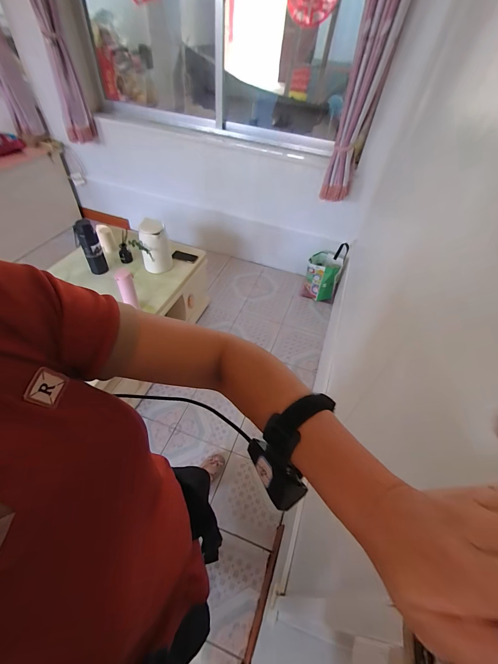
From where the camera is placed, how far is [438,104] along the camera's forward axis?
1.211m

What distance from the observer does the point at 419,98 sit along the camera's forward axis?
1.262m

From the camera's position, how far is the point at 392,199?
166.8cm

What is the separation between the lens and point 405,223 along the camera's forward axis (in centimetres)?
172.7

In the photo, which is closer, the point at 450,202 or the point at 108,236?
the point at 450,202

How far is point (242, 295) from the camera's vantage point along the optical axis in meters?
2.310

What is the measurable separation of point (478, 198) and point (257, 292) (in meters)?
1.422

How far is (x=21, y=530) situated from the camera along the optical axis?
182mm

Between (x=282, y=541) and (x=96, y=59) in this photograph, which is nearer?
(x=282, y=541)

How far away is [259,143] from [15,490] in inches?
90.75

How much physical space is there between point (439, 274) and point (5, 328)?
1977 mm

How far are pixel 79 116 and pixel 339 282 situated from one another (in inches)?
90.13

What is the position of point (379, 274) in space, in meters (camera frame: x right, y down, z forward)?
(0.908, -0.398, 2.029)

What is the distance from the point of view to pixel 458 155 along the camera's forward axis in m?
1.333

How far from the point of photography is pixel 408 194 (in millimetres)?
1595

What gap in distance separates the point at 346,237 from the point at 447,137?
0.787m

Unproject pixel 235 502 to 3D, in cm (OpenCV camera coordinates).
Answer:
(-6.0, 75.4, 129.6)

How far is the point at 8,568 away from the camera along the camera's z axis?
170 mm

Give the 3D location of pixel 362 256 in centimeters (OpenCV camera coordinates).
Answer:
(79.6, -52.8, 205.4)

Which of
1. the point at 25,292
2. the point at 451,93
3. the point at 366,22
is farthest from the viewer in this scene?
the point at 366,22

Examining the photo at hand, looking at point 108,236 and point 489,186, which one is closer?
point 489,186

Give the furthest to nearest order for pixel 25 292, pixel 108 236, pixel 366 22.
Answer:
pixel 108 236 → pixel 366 22 → pixel 25 292

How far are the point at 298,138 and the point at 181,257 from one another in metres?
1.105
